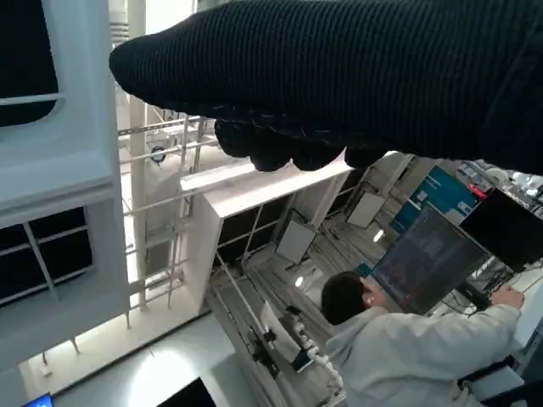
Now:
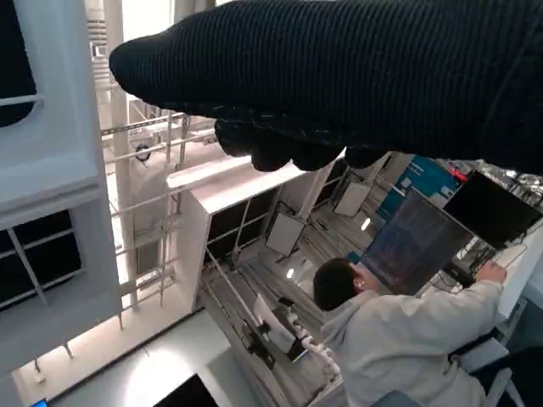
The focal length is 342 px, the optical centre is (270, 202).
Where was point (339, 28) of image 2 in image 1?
on the gripper
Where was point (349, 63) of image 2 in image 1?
on the gripper
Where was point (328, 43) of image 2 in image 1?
on the gripper
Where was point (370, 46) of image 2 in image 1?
on the gripper
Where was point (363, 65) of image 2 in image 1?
on the gripper
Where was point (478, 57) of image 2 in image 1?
on the gripper
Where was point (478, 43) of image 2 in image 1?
on the gripper
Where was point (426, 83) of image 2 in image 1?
on the gripper
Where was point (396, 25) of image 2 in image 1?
on the gripper
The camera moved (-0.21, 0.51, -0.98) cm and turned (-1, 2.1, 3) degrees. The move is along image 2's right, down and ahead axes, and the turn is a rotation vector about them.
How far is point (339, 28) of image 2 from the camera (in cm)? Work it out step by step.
Match in image 1: it moves with the camera, so can't triangulate
Depth ~ 5.7 cm
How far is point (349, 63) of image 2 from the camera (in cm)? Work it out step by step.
Match in image 1: it moves with the camera, so can't triangulate
Depth ~ 5.7 cm
